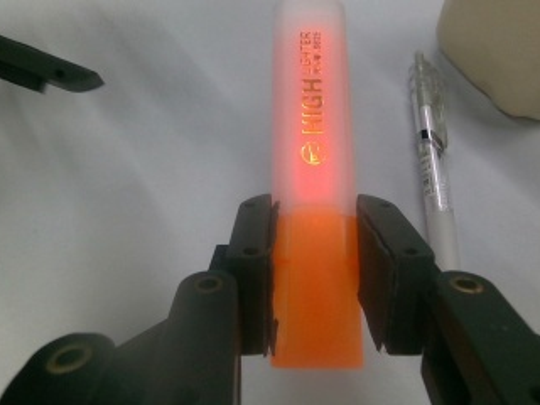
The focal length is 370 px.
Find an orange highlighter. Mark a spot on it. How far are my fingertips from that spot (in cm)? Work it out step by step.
Where the fingertips would meet: at (310, 223), depth ≈ 11.2 cm
Orange highlighter: at (314, 302), depth ≈ 7.9 cm
Forward = object depth - fingertip depth = 7.9 - 11.2 = -3.3 cm
Right of the fingertips ≈ -0.2 cm
Down from the fingertips ≈ 1.5 cm
Total distance = √(forward² + right² + down²) = √((-3.3)² + (-0.2)² + 1.5²) = 3.6 cm
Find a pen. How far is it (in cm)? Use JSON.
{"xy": [427, 85], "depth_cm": 19.0}
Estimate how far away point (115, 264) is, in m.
0.177
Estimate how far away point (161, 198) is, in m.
0.188
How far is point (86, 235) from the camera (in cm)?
18.4
